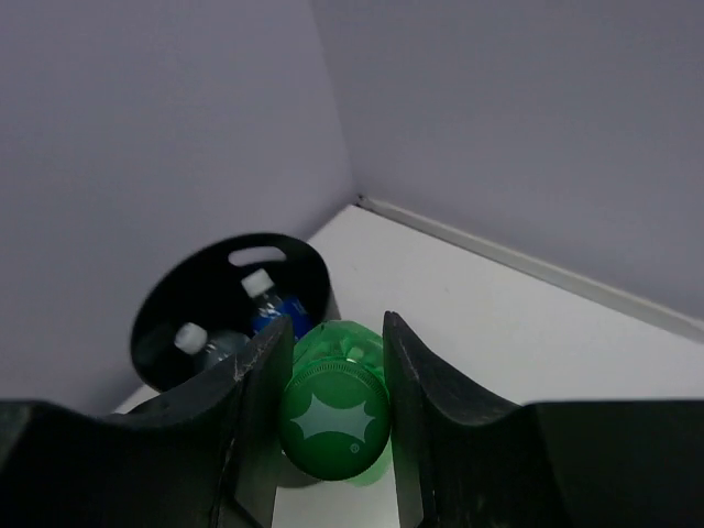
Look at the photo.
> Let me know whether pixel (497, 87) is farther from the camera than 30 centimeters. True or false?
true
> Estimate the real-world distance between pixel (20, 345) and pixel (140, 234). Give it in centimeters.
19.9 centimeters
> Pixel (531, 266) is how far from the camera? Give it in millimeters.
687 millimeters
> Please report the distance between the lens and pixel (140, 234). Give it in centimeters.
61.0 centimeters
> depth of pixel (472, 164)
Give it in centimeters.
66.4 centimeters
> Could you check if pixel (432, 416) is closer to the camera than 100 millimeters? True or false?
true
